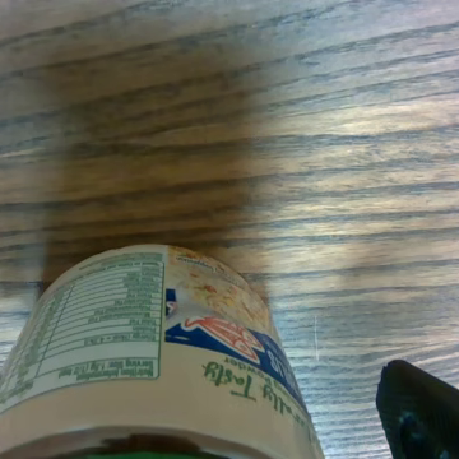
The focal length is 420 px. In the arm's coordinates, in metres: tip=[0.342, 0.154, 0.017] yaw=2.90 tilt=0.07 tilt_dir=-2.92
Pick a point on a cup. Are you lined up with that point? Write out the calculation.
Cup: at (148, 370)
Where the gripper would land: (177, 321)
Gap right in the image ≈ -0.006 m
Gap up in the image ≈ 0.021 m (as if seen from straight overhead; perspective puts the point's pixel below the landing spot)
Image right, in the arm's axes = (cos(yaw), sin(yaw)) = (cos(2.90), sin(2.90)) = (-0.971, 0.239)
Image up, in the arm's axes = (-sin(yaw), cos(yaw)) = (-0.239, -0.971)
Move = gap right * image right + gap up * image up = -0.006 * (-0.971, 0.239) + 0.021 * (-0.239, -0.971) = (0.001, -0.022) m
New position = tip + move = (0.342, 0.154) + (0.001, -0.022) = (0.343, 0.132) m
Length of the move = sqrt(0.001^2 + (-0.022)^2) = 0.022 m
Lined up (within 0.02 m)? 0.022 >= 0.02, so no
